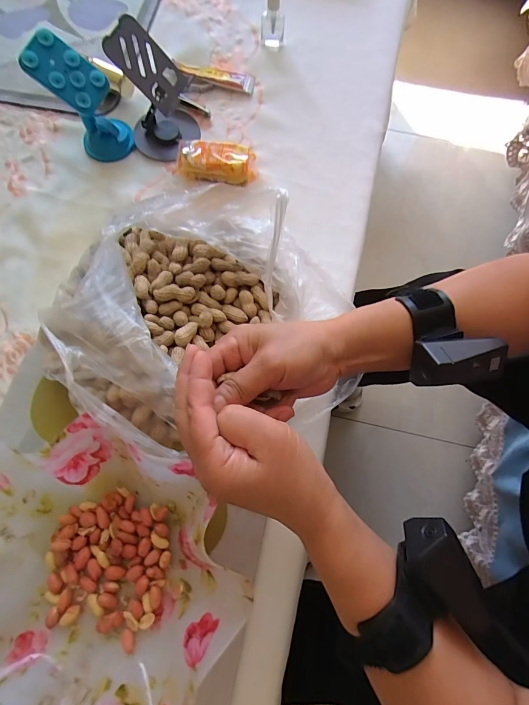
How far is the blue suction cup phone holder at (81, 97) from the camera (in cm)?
40.8
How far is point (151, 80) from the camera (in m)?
0.370
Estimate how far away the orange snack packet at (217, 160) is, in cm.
43.3
